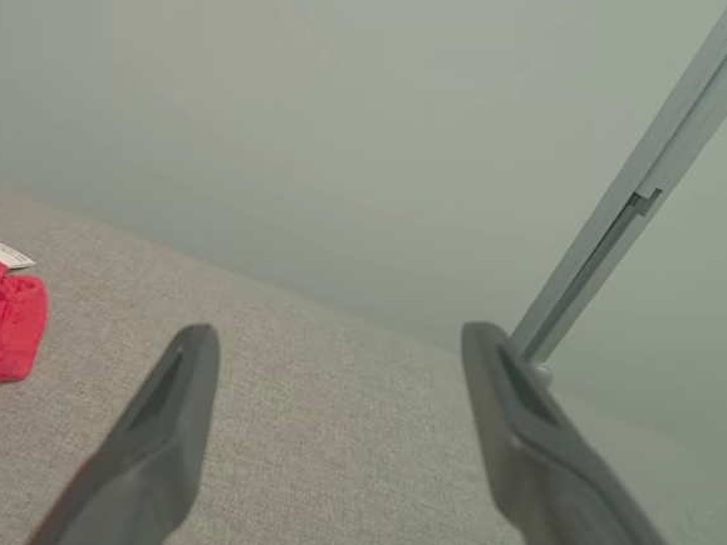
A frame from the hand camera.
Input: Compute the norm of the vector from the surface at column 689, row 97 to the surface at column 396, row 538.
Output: approx 58.2 cm
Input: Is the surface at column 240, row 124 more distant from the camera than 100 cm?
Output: no
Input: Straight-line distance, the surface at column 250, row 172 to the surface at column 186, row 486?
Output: I get 63.1 cm.
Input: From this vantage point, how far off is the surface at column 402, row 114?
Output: Depth: 65.8 cm.
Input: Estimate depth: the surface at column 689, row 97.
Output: Approximately 65.1 cm.
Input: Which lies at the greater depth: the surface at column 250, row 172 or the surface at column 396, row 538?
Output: The surface at column 250, row 172 sits farther back.
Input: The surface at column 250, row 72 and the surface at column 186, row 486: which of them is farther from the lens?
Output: The surface at column 250, row 72 is the farther one.
